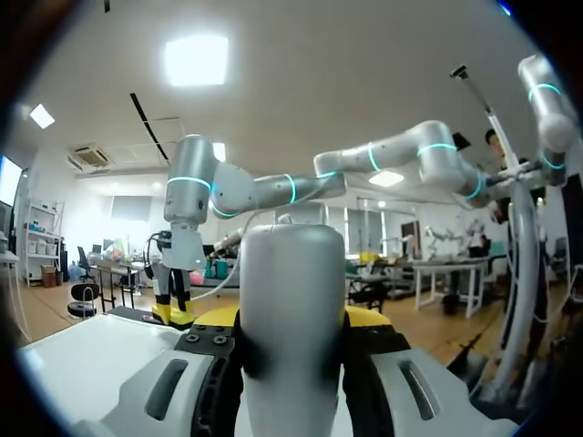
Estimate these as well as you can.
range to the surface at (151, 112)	162.6 cm
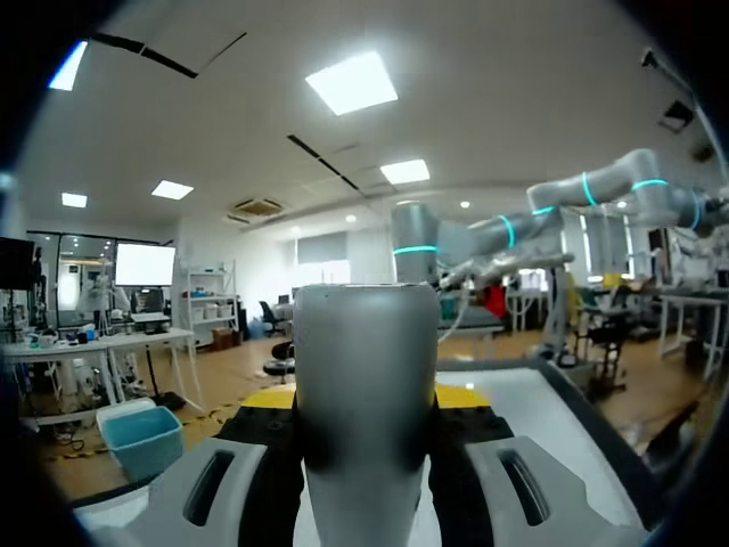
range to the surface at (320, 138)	225.6 cm
